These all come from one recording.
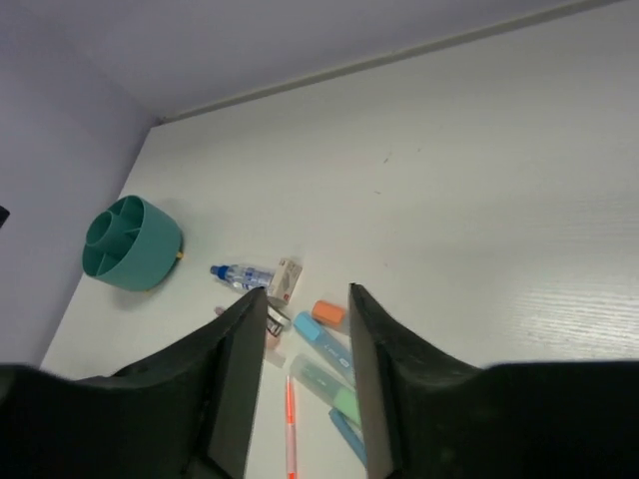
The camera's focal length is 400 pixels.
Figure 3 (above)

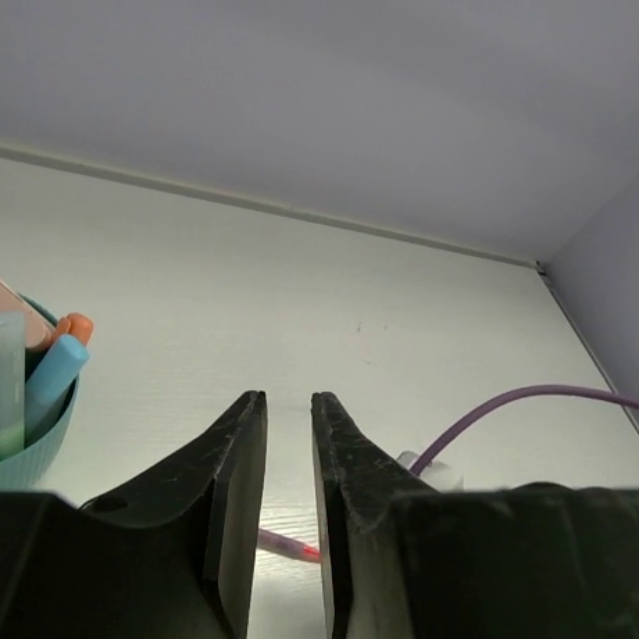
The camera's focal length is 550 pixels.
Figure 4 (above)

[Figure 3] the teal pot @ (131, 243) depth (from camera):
63 cm
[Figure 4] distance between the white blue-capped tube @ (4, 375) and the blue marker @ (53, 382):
3 cm
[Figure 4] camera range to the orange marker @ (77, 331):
36 cm
